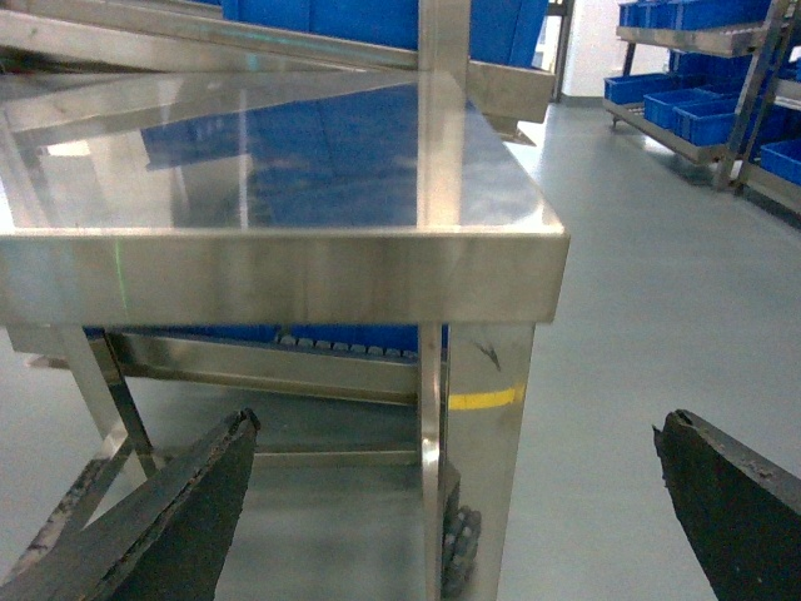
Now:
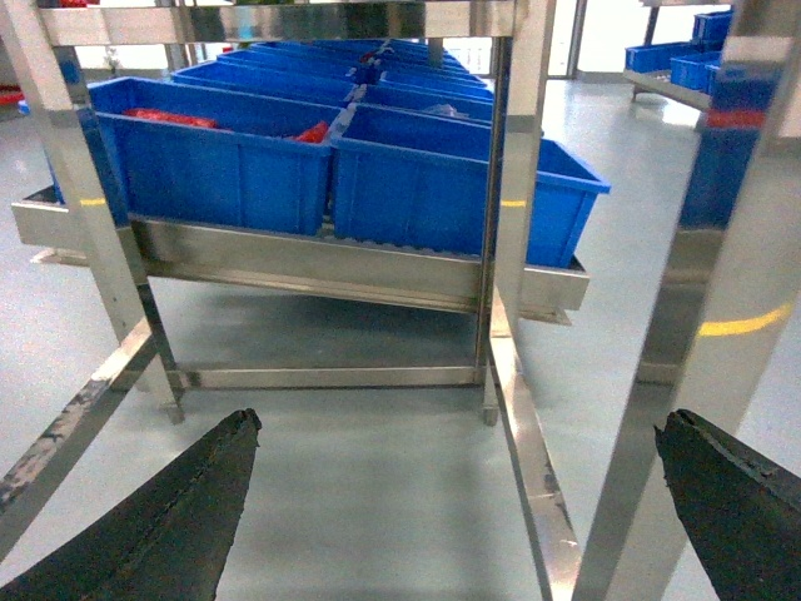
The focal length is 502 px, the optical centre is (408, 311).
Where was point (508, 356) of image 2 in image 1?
[435, 459]
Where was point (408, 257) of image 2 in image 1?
[354, 361]
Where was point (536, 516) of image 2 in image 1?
out of view
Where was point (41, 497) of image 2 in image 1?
out of view
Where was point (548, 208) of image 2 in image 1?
hidden
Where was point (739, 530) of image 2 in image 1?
on the gripper
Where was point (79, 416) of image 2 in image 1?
[59, 526]
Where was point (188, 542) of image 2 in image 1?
on the gripper
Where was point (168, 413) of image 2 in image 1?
hidden
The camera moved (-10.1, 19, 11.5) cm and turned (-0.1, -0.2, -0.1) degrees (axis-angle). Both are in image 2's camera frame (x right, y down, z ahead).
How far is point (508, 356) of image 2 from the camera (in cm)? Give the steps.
In image 1: (435, 459)
Lens distortion: small
With the camera's turn undone = (435, 459) rotated by (0.1, 0.2, 0.1) degrees = (436, 458)
Parallax in y = 458 − 356 = 102 px
Pixels from centre = 458 − 311 = 147 px
Depth = (focal length × move down − pixels from centre × move ahead) ÷ parallax = (502 × 19 − 147 × 11.5) ÷ 102 = (9538 − 1690.5) ÷ 102 = 7847.5 ÷ 102 = 76.9 cm
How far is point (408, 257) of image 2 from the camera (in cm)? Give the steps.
In image 1: (354, 361)
Lens distortion: small
With the camera's turn undone = (354, 361) rotated by (0.1, 0.2, 0.1) degrees = (356, 360)
Parallax in y = 360 − 257 = 103 px
Pixels from centre = 360 − 311 = 49 px
Depth = (focal length × move down − pixels from centre × move ahead) ÷ parallax = (502 × 19 − 49 × 11.5) ÷ 103 = (9538 − 563.5) ÷ 103 = 8974.5 ÷ 103 = 87.1 cm
